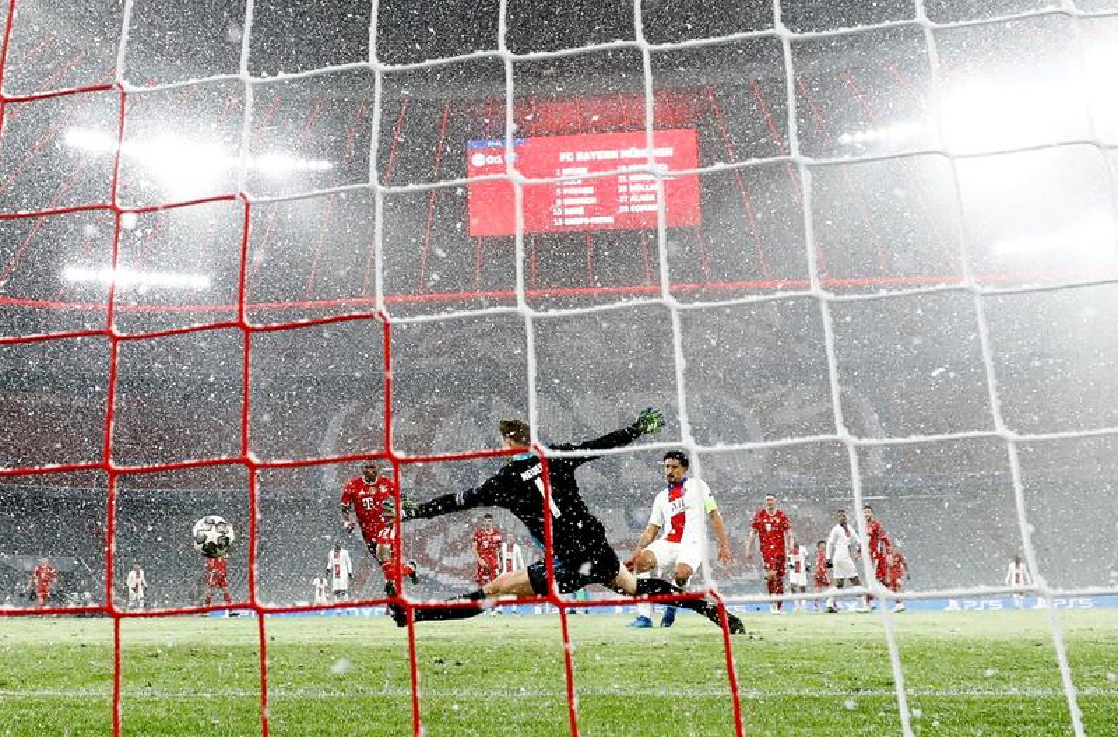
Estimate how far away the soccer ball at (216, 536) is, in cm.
640.6
